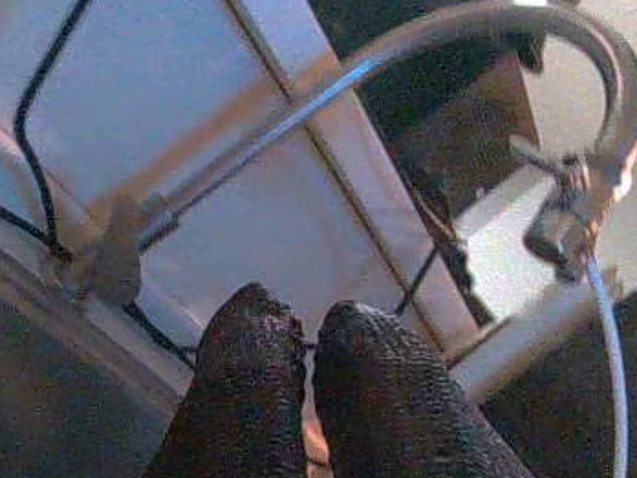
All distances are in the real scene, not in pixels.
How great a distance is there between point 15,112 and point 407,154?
0.302 meters

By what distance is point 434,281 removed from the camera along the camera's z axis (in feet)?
2.268

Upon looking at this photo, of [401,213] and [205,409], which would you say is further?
[401,213]

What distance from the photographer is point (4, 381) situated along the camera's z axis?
1.385 ft

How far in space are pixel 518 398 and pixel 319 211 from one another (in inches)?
8.57

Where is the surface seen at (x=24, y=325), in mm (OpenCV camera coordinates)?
(-171, 50, 412)

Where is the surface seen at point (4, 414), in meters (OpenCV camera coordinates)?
(-0.193, 0.109, 0.432)

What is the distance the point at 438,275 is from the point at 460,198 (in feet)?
0.256

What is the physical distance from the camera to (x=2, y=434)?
437 millimetres

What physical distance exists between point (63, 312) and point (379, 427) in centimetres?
39.4

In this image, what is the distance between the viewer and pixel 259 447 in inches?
2.63

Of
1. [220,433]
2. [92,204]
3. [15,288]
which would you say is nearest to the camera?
[220,433]

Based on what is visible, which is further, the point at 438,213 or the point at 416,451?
the point at 438,213

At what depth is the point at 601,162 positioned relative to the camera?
0.356 m

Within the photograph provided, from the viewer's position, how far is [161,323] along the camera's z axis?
0.568 metres

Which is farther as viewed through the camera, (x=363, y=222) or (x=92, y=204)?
(x=363, y=222)

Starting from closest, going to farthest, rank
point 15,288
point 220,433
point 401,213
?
point 220,433 < point 15,288 < point 401,213

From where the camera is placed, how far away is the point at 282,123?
446mm

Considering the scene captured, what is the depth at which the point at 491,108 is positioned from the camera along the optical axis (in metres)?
0.624

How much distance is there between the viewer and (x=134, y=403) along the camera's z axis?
0.483 meters

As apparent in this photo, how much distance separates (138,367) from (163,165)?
0.451 feet

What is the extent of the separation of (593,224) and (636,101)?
7.2 cm

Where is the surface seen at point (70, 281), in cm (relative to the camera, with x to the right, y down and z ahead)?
(-15.6, 2.7, 44.9)
